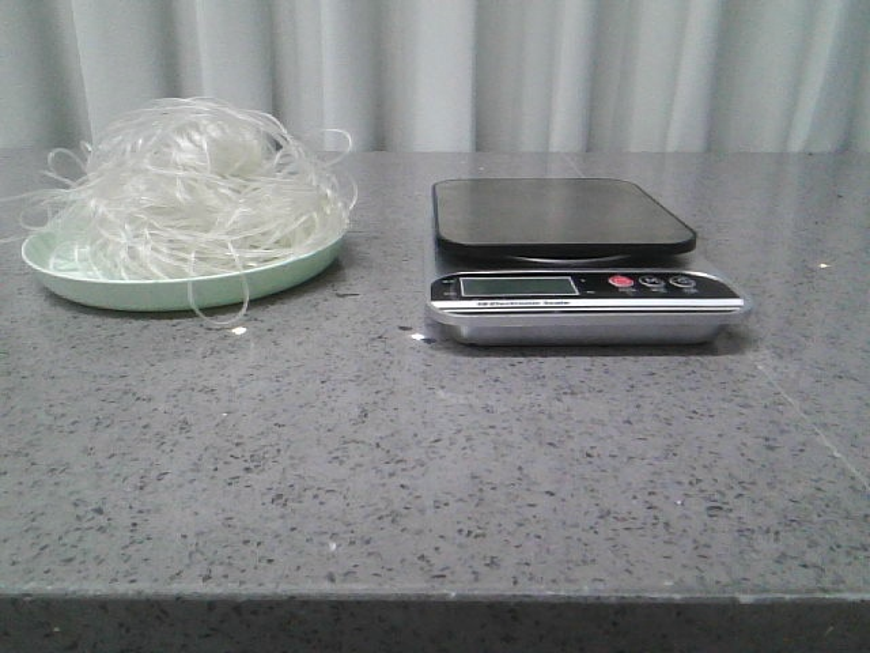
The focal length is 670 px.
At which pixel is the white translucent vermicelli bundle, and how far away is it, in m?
(208, 193), 0.353 m
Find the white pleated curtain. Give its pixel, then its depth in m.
(401, 76), 0.806 m
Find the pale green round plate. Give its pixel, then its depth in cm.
(162, 268), 34.4 cm
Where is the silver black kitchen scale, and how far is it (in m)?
(533, 261), 0.347 m
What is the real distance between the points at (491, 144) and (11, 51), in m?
0.557
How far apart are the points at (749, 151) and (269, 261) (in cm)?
69.2
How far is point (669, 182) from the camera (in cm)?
77.6
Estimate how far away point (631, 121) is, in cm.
81.3
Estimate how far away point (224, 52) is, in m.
0.724
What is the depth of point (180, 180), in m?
0.341
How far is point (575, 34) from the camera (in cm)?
71.7
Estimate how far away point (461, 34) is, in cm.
71.7
